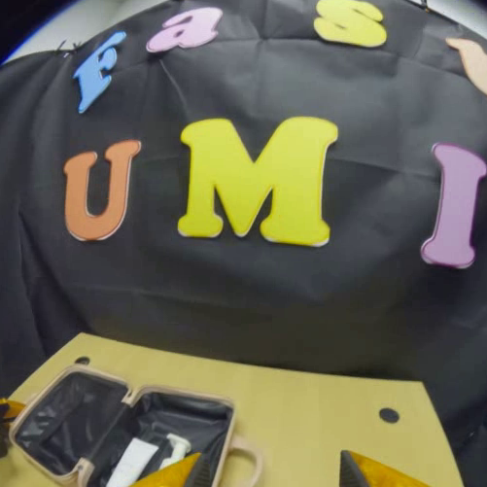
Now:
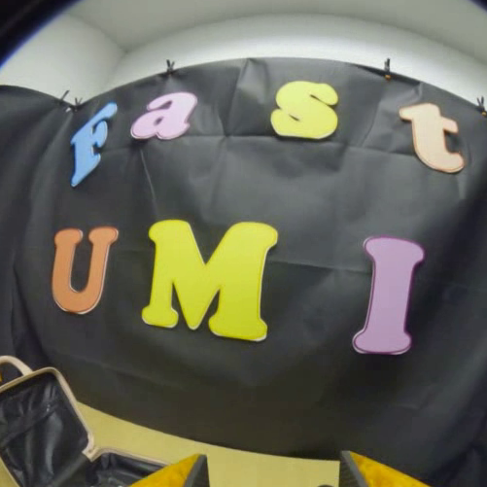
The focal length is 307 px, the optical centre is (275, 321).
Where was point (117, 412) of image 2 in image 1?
[155, 343]
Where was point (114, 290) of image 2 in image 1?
[141, 205]
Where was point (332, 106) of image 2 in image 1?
[378, 21]
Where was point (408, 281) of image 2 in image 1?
[474, 194]
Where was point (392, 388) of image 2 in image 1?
[452, 306]
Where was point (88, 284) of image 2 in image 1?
[109, 205]
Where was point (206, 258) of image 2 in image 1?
[254, 155]
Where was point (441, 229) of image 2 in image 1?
out of view
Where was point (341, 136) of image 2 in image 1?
[392, 48]
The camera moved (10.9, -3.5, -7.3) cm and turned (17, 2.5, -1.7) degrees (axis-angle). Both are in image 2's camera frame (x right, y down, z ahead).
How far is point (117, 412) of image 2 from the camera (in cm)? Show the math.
Match in image 1: (155, 343)
Lens distortion: too large to triangulate
Depth by eye ≈ 85.6 cm
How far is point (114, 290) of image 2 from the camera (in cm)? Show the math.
Match in image 1: (141, 205)
Lens distortion: too large to triangulate
Depth by eye ≈ 81.5 cm
